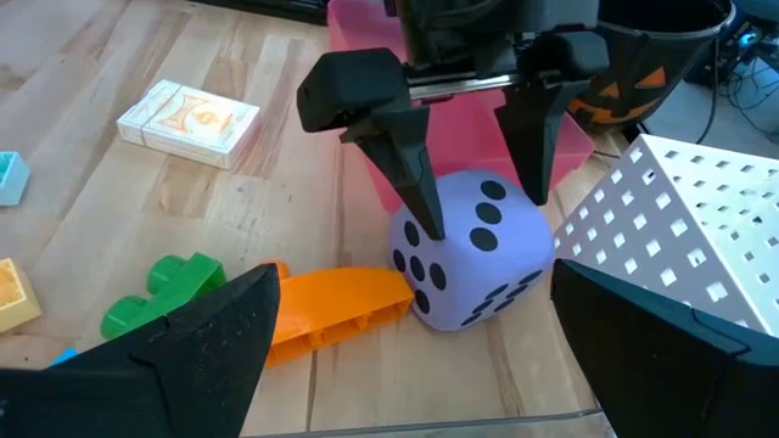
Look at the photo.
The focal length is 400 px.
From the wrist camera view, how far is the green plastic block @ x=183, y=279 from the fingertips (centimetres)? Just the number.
17.4
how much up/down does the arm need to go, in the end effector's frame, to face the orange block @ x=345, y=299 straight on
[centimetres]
down: 7.5
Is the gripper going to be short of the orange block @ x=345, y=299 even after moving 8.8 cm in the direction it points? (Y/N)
Y
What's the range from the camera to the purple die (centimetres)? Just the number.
22.5
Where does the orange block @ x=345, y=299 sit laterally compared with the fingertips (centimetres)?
left: 3.7
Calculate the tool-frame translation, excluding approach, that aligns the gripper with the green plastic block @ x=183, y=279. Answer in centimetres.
left: 12.8; down: 5.7
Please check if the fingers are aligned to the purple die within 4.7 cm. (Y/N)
N
